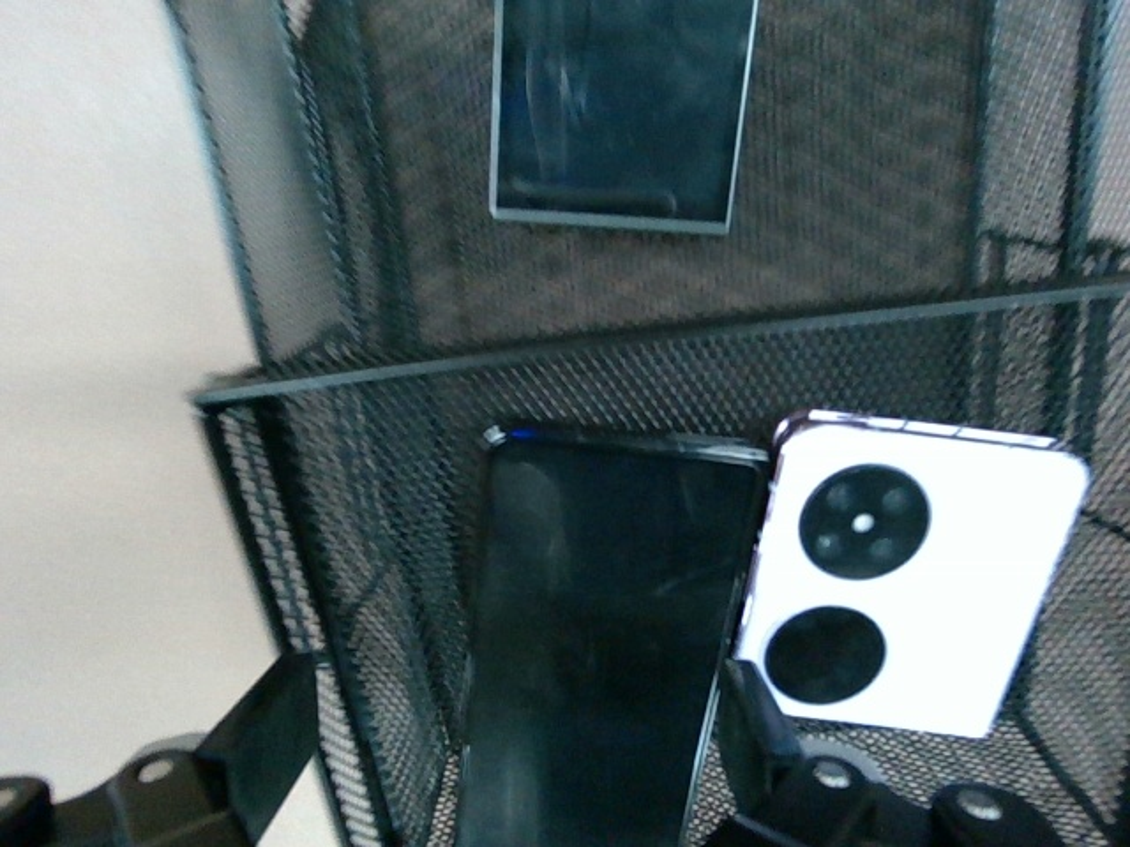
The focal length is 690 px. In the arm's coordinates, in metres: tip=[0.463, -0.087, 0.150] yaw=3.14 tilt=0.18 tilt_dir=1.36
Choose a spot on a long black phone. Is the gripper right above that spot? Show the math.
Long black phone: pixel (610, 574)
Where the gripper would land: (534, 604)
Offset right in the image ≈ 0.021 m
Offset up in the image ≈ 0.011 m
Image right, in the arm's axes = (cos(yaw), sin(yaw)) = (cos(3.14), sin(3.14)) = (-1.000, 0.002)
Image up, in the arm's axes = (-sin(yaw), cos(yaw)) = (-0.002, -1.000)
Move = offset right × image right + offset up × image up = 0.021 × (-1.000, 0.002) + 0.011 × (-0.002, -1.000) = (-0.021, -0.011) m
Goal = tip + move = (0.463, -0.087) + (-0.021, -0.011) = (0.442, -0.098) m
Length of the move = √((-0.021)² + (-0.011)²) = 0.024 m
Lined up (within 0.02 m)? 0.024 ≥ 0.02, so no
